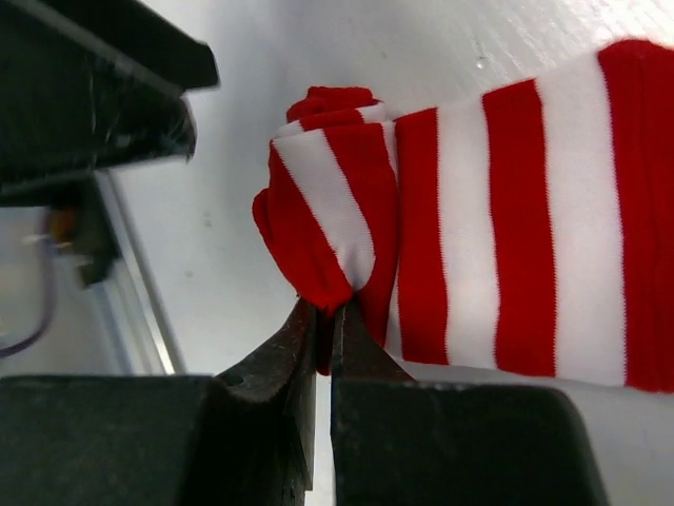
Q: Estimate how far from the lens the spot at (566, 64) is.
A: The depth is 103 mm.
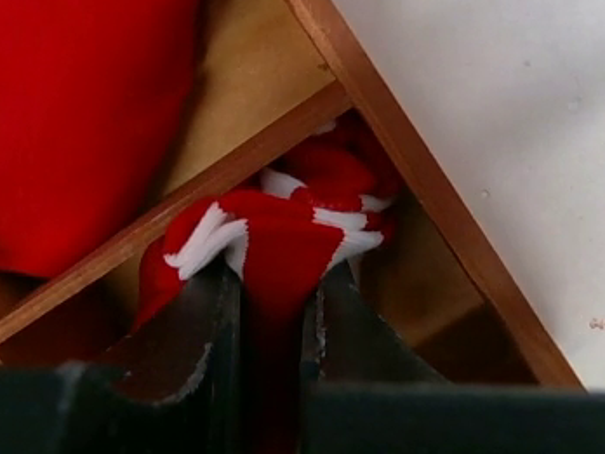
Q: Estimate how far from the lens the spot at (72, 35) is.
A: The depth is 116 mm.
